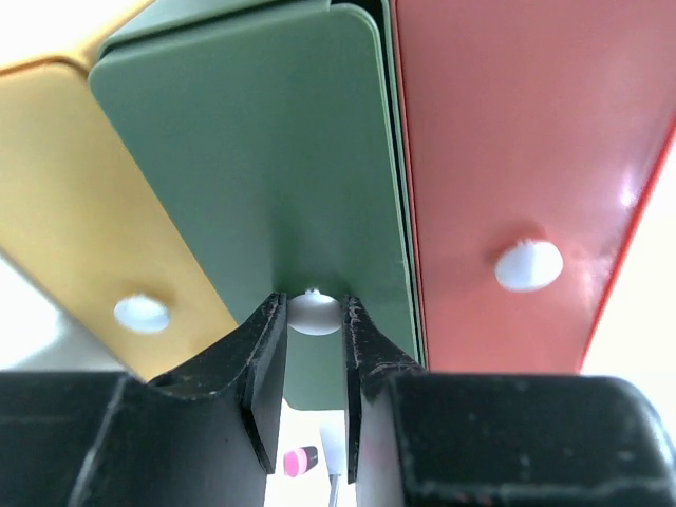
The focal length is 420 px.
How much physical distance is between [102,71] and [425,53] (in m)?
0.077

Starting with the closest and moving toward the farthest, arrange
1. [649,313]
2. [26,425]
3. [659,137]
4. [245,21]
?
[26,425] → [245,21] → [659,137] → [649,313]

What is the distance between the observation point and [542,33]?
0.094 meters

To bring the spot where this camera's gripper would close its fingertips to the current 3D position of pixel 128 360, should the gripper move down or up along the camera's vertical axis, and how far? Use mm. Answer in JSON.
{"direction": "down", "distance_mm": 35}

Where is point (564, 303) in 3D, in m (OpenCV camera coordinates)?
(0.092, 0.018, 0.161)

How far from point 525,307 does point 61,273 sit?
181mm

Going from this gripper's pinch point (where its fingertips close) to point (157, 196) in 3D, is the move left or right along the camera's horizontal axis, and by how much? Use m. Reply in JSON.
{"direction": "left", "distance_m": 0.047}

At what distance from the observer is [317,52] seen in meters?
0.091

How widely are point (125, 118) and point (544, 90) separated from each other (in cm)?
10.7

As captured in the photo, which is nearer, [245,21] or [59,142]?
[245,21]

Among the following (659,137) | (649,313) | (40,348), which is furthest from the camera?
(649,313)

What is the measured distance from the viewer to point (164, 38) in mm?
97

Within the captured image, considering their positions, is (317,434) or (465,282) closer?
(465,282)

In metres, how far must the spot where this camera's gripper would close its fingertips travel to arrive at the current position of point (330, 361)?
0.045

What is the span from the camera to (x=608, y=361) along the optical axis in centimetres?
57.2

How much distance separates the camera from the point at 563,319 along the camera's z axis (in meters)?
0.169

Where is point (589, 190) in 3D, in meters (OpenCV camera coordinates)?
(0.078, -0.020, 0.123)

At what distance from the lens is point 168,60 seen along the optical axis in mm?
96

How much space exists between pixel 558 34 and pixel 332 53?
0.171 ft

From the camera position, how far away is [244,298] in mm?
156

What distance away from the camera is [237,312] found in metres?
0.162

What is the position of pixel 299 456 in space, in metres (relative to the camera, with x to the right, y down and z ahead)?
(-0.033, 0.213, 0.442)

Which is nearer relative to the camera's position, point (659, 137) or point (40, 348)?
point (659, 137)

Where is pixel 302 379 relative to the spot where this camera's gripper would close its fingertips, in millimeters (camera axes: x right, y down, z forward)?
(-8, 41, 47)

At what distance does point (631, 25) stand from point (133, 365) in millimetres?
230

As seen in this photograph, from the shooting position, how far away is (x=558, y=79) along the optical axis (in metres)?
0.101

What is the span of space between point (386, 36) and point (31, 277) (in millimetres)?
157
